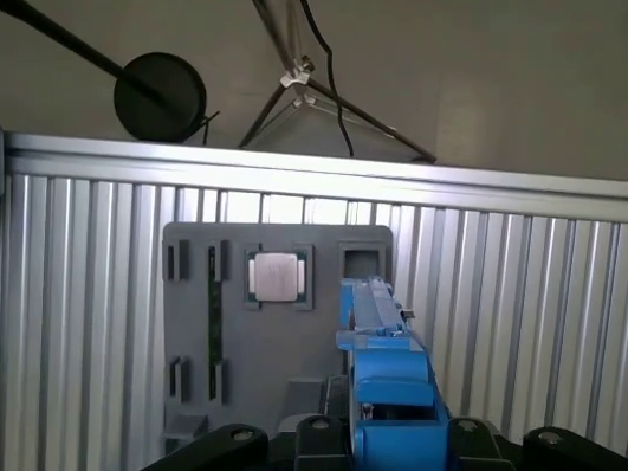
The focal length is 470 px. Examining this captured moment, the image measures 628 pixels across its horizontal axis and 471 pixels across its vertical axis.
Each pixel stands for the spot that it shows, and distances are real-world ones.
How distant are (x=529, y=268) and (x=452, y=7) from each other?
100.6 cm

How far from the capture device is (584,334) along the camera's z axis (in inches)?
16.37

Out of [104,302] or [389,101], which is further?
[389,101]

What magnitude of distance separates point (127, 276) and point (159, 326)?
54mm

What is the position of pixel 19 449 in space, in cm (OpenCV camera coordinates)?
(-27.3, 19.8, 43.9)

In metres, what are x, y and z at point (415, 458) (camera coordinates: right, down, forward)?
(0.024, 0.052, 0.106)

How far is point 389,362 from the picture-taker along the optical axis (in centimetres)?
12.5

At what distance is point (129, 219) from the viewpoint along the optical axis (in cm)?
43.7

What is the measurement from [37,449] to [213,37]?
1.073m

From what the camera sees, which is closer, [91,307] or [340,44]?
[91,307]

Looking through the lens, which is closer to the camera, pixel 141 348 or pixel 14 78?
pixel 141 348

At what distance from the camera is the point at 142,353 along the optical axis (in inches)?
17.03

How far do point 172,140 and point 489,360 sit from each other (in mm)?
998

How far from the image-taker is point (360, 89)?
1.210m

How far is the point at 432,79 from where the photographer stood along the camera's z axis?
1198 mm

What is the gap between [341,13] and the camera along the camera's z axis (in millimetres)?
1215

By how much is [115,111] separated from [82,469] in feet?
3.373

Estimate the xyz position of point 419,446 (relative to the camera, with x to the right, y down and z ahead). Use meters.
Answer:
(0.024, 0.049, 0.106)

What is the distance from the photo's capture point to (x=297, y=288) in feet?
1.333

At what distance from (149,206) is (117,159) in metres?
0.052

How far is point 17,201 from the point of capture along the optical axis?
1.450 ft
